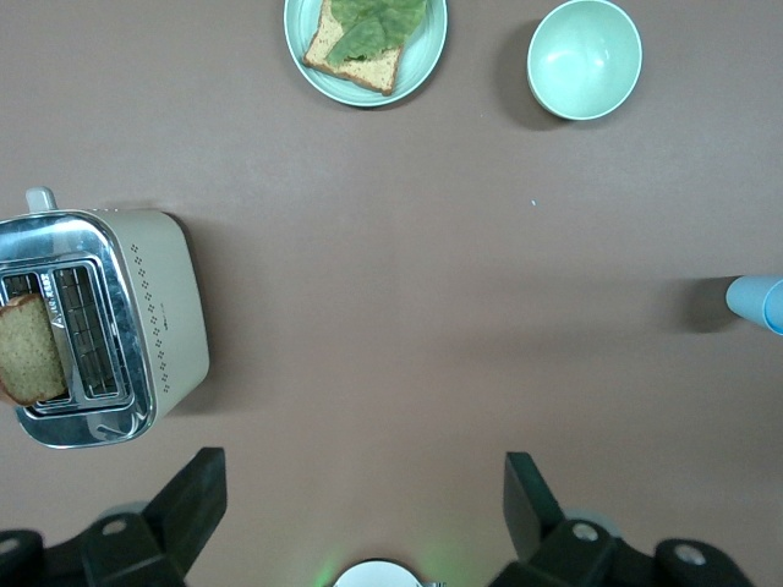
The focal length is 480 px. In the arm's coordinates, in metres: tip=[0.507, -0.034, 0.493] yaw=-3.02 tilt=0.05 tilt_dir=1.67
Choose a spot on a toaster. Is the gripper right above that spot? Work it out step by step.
Toaster: pixel (113, 275)
Spot straight below the gripper: (388, 293)
Error right in the picture ≈ -0.273 m
Error up in the picture ≈ 0.047 m
Picture right, in the arm's axes = (cos(yaw), sin(yaw)) = (cos(-3.02), sin(-3.02)) = (-0.993, -0.121)
Picture up, in the arm's axes = (-sin(yaw), cos(yaw)) = (0.121, -0.993)
Move = error right × picture right + error up × picture up = -0.273 × (-0.993, -0.121) + 0.047 × (0.121, -0.993) = (0.277, -0.014) m
Target = tip + move = (0.507, -0.034) + (0.277, -0.014) = (0.784, -0.048) m
Distance to move = √(0.277² + (-0.014)²) = 0.277 m
Lined up (within 0.02 m)? 0.277 ≥ 0.02, so no
